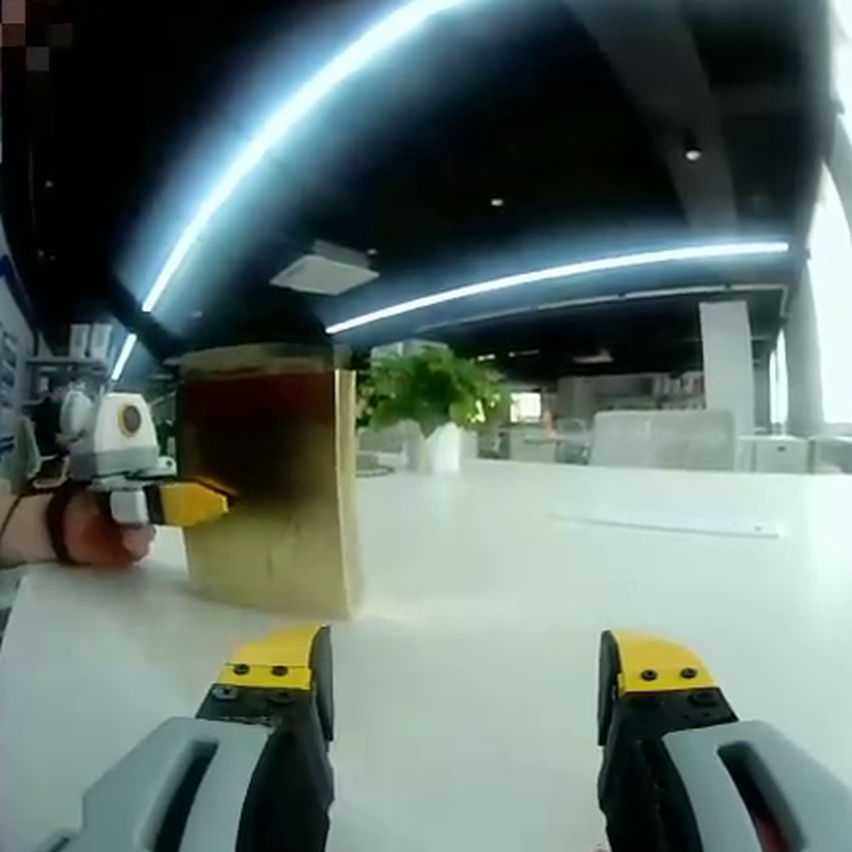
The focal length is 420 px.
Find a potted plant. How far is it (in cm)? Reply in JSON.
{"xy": [427, 400], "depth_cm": 94.4}
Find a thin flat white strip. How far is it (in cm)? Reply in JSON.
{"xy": [668, 525], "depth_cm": 44.0}
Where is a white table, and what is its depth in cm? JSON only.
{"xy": [770, 600], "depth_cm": 21.7}
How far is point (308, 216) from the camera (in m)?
2.99
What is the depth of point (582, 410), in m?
5.39
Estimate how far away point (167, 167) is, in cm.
189.0
